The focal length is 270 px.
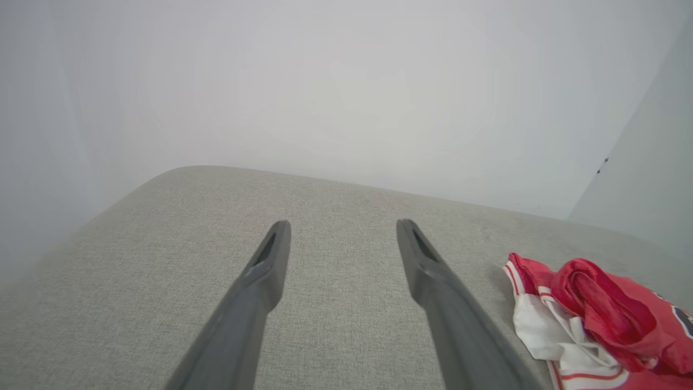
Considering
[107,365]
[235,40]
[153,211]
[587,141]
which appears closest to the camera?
[107,365]

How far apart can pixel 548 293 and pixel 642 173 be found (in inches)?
28.27

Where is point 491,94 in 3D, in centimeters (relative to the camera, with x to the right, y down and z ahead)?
(32.7, -22.6, 58.1)

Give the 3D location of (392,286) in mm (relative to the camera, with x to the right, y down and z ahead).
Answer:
(47, 94, 275)

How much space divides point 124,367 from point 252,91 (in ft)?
1.682

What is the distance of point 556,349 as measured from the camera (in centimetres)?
23.3

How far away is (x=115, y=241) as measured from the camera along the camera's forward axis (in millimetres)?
288

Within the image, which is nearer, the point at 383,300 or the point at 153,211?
the point at 383,300

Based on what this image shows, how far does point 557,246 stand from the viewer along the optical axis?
355 mm

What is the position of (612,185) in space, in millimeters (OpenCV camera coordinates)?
(702, -24, 668)

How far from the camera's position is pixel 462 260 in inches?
12.39

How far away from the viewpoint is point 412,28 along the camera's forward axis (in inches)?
20.11

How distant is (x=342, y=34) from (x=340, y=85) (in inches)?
3.77

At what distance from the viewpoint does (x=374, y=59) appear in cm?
53.8

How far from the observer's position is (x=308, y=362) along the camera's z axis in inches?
8.22

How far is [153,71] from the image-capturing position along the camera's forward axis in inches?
20.96

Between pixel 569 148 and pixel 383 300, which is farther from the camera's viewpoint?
pixel 569 148

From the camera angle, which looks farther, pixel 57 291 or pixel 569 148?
pixel 569 148

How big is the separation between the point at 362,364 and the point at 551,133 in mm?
708

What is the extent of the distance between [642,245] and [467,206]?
0.273m

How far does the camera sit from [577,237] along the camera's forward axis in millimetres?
382

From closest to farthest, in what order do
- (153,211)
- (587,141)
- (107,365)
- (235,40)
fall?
(107,365), (153,211), (235,40), (587,141)

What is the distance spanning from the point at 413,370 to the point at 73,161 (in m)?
0.853
